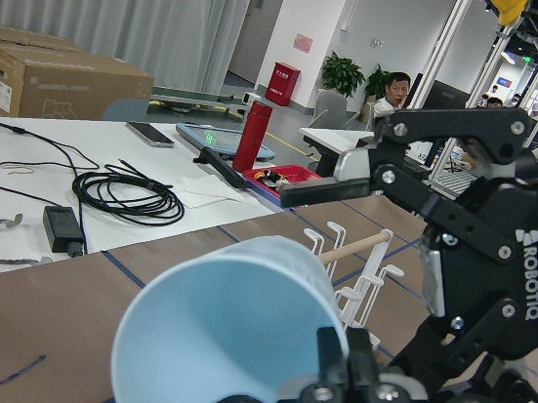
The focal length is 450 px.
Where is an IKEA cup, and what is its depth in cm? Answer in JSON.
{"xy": [225, 325], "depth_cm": 20.8}
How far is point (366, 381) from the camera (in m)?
0.123
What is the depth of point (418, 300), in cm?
90.5
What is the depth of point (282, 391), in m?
0.130
